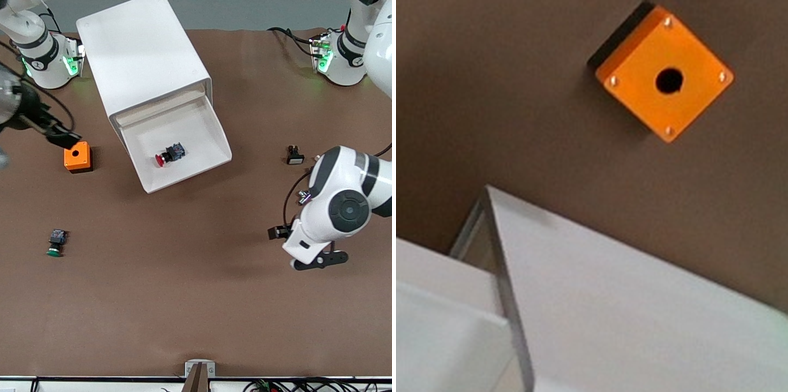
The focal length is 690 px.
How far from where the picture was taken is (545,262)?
531mm

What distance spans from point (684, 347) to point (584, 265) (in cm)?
10.3

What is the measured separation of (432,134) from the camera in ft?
1.94

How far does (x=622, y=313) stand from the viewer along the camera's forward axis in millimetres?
524

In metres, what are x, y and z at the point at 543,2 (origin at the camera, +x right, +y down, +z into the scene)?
(-0.040, -0.158, 0.559)

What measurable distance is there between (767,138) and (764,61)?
0.08m

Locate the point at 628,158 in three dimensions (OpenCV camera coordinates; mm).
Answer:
(31, -35, 641)

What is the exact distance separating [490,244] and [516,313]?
0.13 m

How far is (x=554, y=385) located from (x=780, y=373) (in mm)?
275

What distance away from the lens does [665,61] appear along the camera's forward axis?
542 mm

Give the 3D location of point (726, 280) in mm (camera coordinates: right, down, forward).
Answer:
(136, 86, 730)

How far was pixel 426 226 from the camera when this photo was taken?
2.070 ft

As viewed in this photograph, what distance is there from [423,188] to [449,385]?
0.602ft

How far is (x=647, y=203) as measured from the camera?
669mm

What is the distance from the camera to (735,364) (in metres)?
0.56

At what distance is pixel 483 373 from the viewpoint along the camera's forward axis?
48.7 cm

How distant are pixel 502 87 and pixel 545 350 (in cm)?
26.1

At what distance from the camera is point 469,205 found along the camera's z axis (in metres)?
0.63

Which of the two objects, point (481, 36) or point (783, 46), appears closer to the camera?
point (481, 36)
